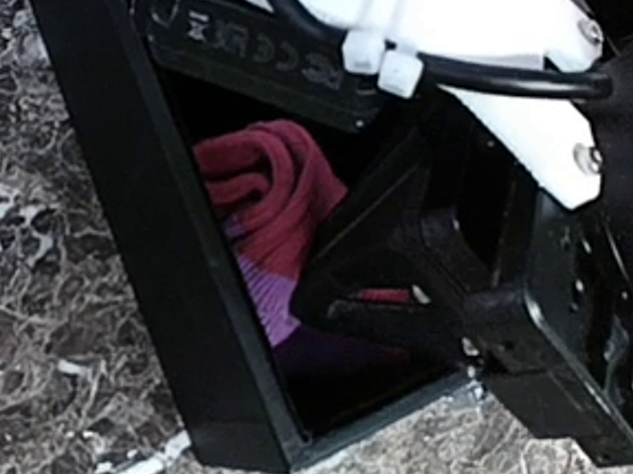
> Please identify which of the surface at 563,345 and the surface at 31,242 is nearest the camera.
Options: the surface at 31,242 | the surface at 563,345
the surface at 563,345
> So how far away from us is the surface at 539,418 in this picture?
Options: 8.6 cm | 14.1 cm
14.1 cm
> distance camera the surface at 69,273
Options: 4.9 cm | 8.3 cm | 13.9 cm | 23.5 cm
23.5 cm
> The surface at 343,264 or the surface at 530,376: which one is farther away from the camera?
Options: the surface at 530,376 | the surface at 343,264
the surface at 343,264
> Estimate the distance that separates the surface at 343,264 and the surface at 31,242.
Options: 27.9 cm | 17.8 cm | 11.4 cm | 7.3 cm
11.4 cm
> I'd like the distance from the camera to the surface at 64,139.
Options: 24.5 cm | 14.3 cm
24.5 cm
